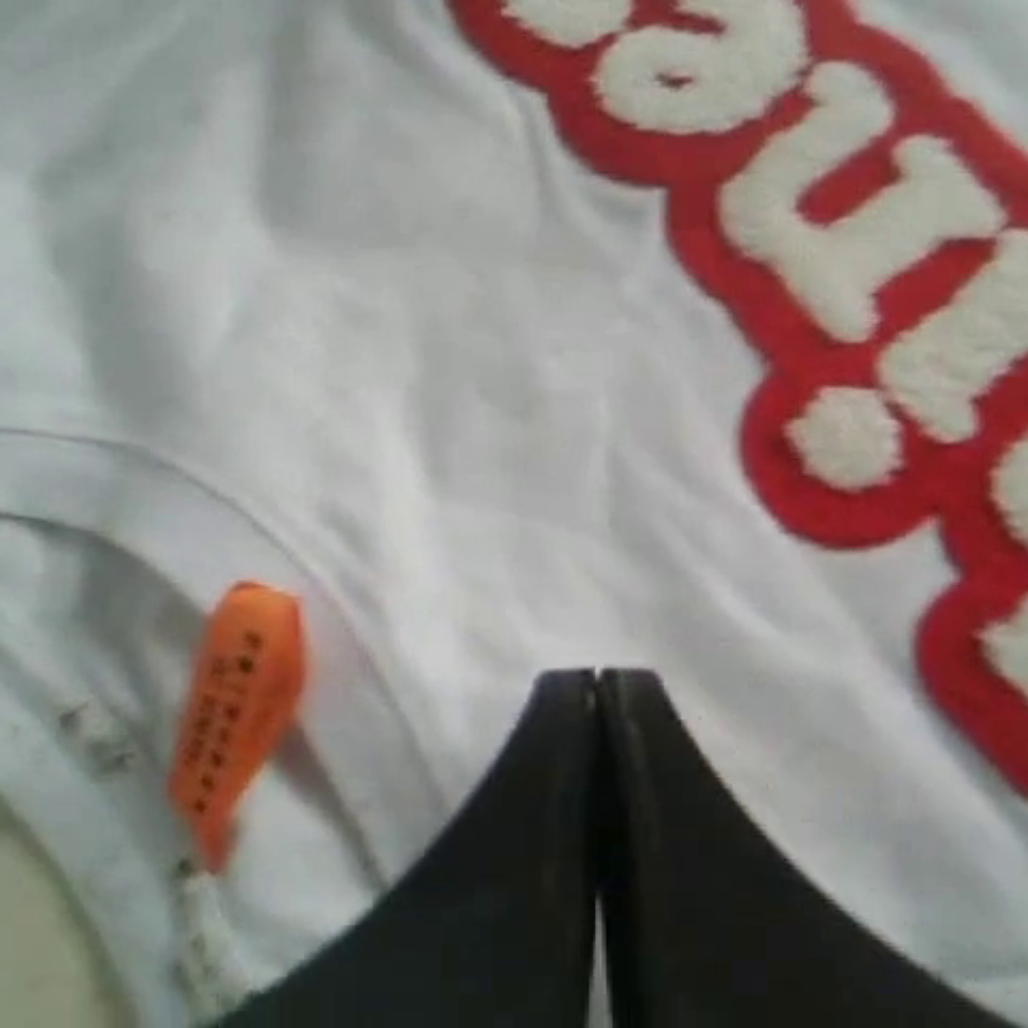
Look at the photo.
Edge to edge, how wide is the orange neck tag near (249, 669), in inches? 0.7 in.
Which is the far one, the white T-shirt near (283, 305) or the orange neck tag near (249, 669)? The white T-shirt.
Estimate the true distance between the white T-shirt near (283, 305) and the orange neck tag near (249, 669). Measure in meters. 0.094 m.
